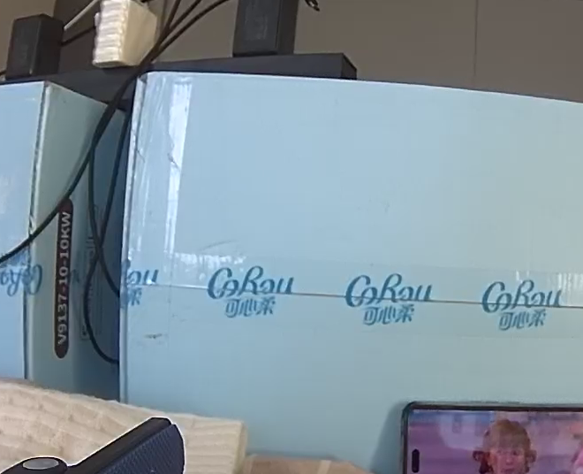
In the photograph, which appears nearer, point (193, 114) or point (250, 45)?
point (193, 114)

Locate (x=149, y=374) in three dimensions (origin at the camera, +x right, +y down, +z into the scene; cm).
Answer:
(-9.3, 8.7, 41.6)

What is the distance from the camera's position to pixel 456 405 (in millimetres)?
399

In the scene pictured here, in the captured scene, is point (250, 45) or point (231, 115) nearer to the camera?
point (231, 115)

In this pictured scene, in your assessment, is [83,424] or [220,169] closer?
[83,424]

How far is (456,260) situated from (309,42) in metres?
4.024

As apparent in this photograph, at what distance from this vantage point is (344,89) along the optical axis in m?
0.419

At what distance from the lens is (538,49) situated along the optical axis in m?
3.877

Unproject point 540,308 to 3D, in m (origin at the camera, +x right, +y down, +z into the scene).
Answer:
(0.160, 0.046, 0.404)

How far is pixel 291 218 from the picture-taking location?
415 millimetres

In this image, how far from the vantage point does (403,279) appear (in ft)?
1.345

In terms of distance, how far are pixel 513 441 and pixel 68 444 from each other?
268mm

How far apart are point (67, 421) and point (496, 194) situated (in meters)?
0.293

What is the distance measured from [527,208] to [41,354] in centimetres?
35.7

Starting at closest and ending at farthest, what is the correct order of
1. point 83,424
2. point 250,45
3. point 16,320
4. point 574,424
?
point 83,424
point 574,424
point 16,320
point 250,45

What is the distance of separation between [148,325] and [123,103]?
0.190 metres

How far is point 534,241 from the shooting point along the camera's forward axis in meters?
0.407

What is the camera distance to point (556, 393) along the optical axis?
1.315 ft

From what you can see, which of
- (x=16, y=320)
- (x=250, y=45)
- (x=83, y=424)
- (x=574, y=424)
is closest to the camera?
(x=83, y=424)

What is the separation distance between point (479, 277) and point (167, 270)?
19.9 centimetres

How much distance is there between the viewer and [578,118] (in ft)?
1.343

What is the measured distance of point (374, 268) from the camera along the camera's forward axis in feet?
1.350

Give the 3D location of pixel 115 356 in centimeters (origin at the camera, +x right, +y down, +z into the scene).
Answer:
(-14.4, 9.5, 51.6)
